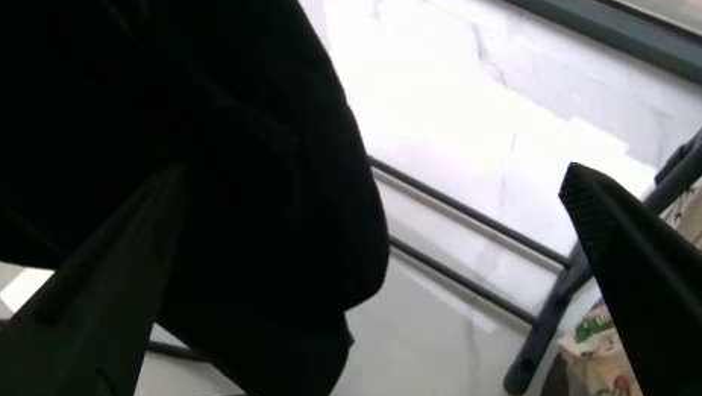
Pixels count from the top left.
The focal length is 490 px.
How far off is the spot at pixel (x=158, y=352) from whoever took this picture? around 95 cm
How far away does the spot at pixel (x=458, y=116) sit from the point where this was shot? around 111 cm
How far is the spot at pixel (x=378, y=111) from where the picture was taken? around 113 cm
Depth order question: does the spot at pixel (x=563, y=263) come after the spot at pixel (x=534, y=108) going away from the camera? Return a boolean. false
